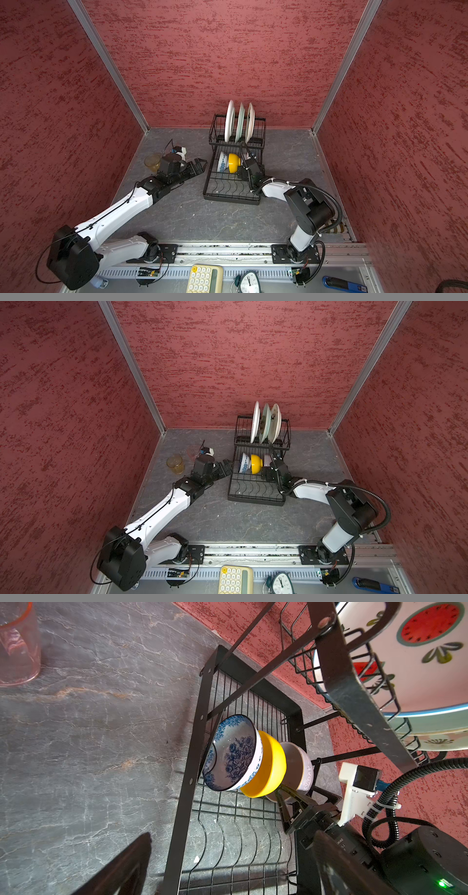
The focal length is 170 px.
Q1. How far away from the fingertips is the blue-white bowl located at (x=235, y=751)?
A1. The blue-white bowl located at (x=235, y=751) is 215mm away.

